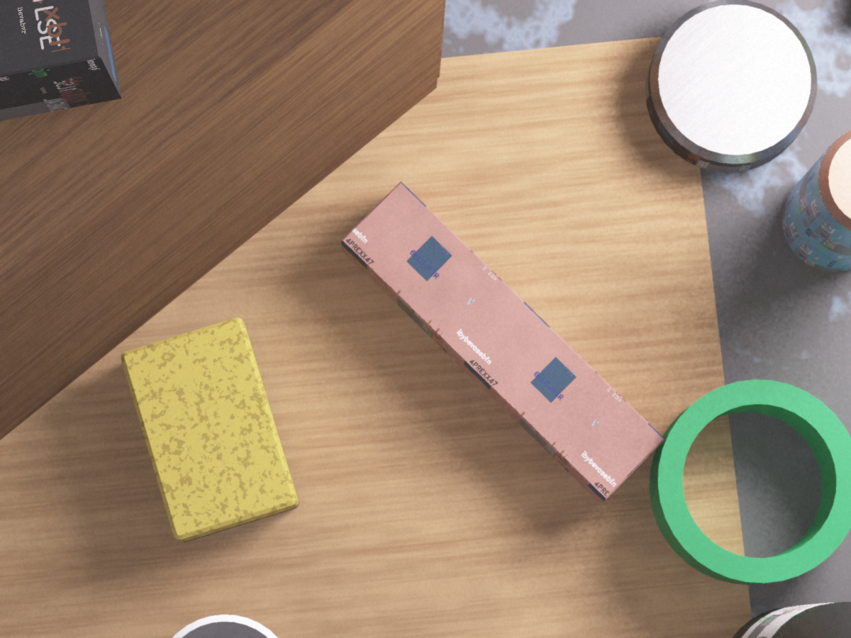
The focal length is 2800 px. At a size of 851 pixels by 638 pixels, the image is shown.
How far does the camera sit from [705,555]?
1375 millimetres

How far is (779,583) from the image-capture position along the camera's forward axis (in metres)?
1.422

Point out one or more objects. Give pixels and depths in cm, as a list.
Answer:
- box (501, 342): 139.5 cm

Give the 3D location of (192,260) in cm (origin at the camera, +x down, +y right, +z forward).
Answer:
(-2.9, -11.4, 137.2)

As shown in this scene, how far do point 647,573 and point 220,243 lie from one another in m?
0.273

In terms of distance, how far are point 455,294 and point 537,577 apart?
0.495 ft

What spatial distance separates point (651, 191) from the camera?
1444mm

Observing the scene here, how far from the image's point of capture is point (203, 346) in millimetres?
1393

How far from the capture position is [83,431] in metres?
1.427

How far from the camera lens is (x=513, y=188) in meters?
1.443

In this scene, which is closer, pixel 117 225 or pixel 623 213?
pixel 117 225

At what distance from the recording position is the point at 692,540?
1.376 metres

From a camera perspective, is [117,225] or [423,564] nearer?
[117,225]

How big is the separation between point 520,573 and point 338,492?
0.101 metres

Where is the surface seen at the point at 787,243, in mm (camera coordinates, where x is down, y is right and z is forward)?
(-39, 186, 1442)

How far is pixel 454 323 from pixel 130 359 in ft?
0.533

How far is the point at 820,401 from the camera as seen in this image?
1384 mm
